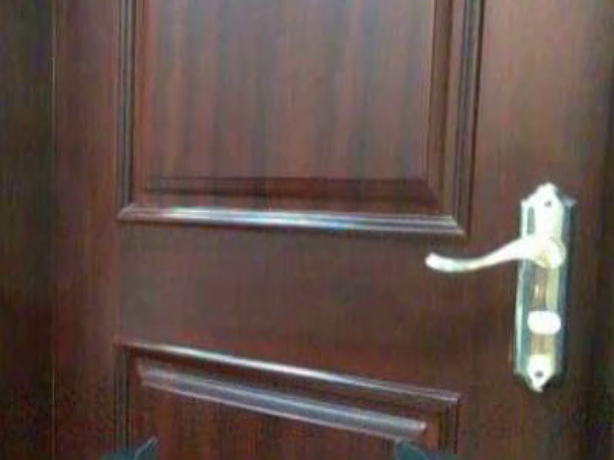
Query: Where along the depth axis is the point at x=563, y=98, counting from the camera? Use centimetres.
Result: about 51.7 centimetres
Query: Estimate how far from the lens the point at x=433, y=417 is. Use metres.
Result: about 0.550 metres
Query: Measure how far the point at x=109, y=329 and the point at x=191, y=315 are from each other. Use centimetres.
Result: about 13.5 centimetres
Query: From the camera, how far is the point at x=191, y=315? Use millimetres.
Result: about 643 millimetres
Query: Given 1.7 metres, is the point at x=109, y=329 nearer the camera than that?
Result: yep
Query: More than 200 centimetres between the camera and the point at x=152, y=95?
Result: nope
